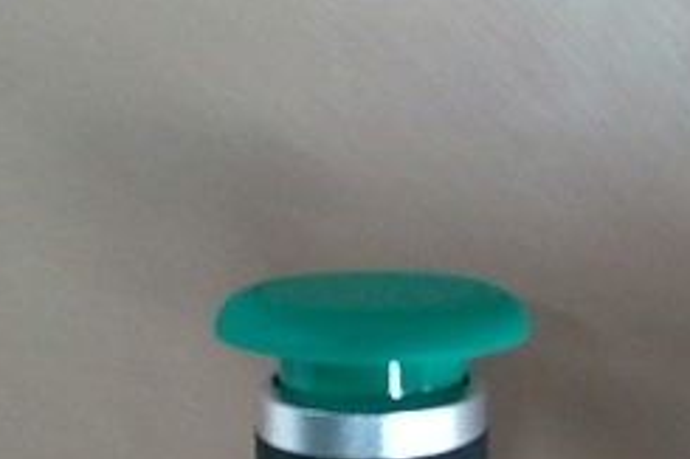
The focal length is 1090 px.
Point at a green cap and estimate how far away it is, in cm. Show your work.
Position in the image: (370, 316)
Edge pixels: (226, 340), (519, 340)
Size in pixels = 519 - 226 = 293 px
Real size ~ 3.6 cm
Depth = focal length * real size / size in pixels = 1090 * 3.6 / 293 = 13.4 cm
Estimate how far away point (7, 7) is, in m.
0.18
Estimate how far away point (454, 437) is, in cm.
13.0
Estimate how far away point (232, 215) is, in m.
0.18
